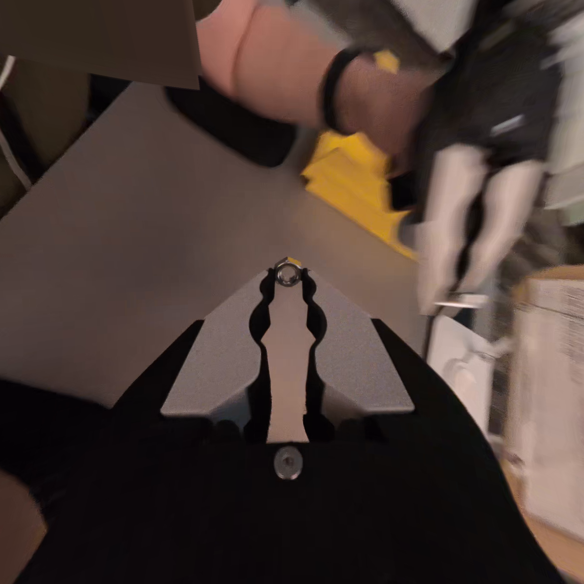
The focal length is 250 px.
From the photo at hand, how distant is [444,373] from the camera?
0.44 m

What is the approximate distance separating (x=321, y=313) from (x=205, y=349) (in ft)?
0.15

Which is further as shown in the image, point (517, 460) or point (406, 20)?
point (406, 20)

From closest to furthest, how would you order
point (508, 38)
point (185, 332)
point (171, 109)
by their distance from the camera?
point (185, 332)
point (508, 38)
point (171, 109)

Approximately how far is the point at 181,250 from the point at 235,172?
141mm

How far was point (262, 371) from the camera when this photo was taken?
75mm

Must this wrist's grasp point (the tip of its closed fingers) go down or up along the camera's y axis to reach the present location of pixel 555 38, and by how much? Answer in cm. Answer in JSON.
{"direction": "up", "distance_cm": 12.0}

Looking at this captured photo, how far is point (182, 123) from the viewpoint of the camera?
0.33 m

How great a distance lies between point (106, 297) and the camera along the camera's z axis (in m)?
0.26

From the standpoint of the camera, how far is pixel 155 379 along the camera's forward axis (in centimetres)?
7.2

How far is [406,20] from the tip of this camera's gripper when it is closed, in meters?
3.02

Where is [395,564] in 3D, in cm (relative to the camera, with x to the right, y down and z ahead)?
(1.6, 4.3, 3.8)

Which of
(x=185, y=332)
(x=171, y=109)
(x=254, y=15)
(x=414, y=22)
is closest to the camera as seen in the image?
(x=185, y=332)

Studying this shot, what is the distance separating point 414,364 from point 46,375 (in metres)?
0.32

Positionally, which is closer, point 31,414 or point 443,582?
point 443,582

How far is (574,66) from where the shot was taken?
1.88 meters

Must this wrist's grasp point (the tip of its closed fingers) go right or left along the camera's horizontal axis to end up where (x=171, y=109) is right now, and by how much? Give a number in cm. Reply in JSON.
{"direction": "left", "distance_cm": 16.1}

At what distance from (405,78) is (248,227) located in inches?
8.99

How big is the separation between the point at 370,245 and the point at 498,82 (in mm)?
303

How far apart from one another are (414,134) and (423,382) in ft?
0.46

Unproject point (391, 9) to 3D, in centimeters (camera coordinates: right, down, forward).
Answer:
(78.5, -223.5, 194.1)

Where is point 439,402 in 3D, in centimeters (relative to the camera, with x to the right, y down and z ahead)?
(3.9, 3.0, 6.5)

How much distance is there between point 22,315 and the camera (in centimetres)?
23.5

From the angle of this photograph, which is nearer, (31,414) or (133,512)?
(133,512)

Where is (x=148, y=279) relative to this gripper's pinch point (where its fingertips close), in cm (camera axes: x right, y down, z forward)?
(-16.5, -0.1, 13.0)

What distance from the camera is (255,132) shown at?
353mm

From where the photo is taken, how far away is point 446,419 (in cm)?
6.2
